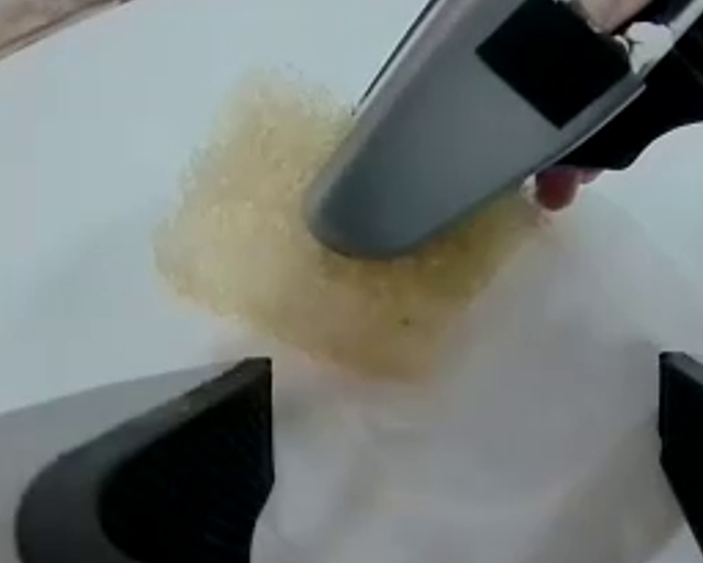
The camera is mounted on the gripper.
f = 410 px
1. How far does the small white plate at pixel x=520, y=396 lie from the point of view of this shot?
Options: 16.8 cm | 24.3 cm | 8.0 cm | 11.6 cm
11.6 cm
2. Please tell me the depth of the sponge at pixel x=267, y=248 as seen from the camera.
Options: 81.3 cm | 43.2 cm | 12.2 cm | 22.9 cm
12.2 cm
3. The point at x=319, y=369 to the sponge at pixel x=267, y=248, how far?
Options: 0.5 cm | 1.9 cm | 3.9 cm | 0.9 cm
3.9 cm
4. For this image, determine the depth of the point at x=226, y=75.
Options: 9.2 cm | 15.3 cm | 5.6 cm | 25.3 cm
25.3 cm
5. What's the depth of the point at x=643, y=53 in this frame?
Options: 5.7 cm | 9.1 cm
5.7 cm
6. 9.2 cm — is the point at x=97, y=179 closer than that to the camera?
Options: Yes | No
No
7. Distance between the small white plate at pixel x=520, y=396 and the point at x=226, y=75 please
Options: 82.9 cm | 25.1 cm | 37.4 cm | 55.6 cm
25.1 cm
